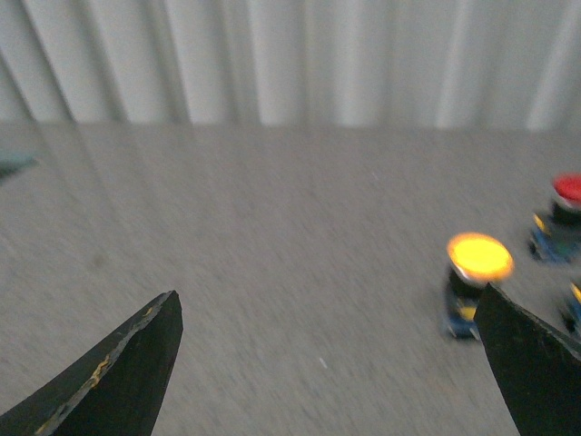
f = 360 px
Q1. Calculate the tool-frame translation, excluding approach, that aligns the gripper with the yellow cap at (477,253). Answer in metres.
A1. 0.118 m to the right, 0.071 m down.

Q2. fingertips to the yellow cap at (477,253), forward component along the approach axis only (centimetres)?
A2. 12.4 cm.

